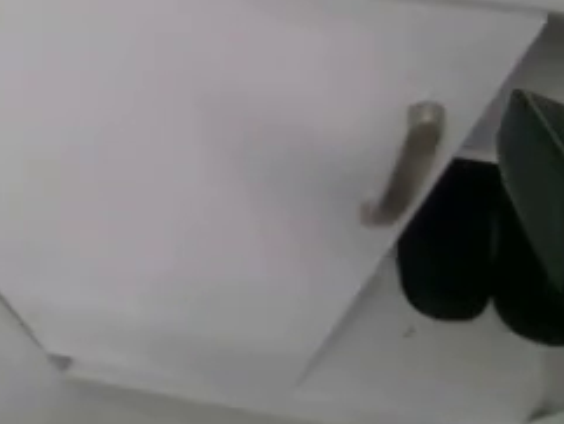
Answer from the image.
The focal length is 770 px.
The distance from the camera to pixel 50,71 is 28.4 cm.
The estimated depth of the small metal handle at 420,162 from the camera is 32.9 cm.
From the small metal handle at 420,162 to pixel 183,148 it is 10.0 cm.
Between pixel 57,385 and pixel 375,137, the one lying at greater depth is pixel 57,385.
In the comparison between pixel 183,148 and pixel 90,240, the closer to the camera is pixel 183,148.
The range offset of pixel 258,263 beyond pixel 363,169 is 13.7 cm.
Straight-line distance, pixel 258,263 to pixel 363,169: 15.4 cm.
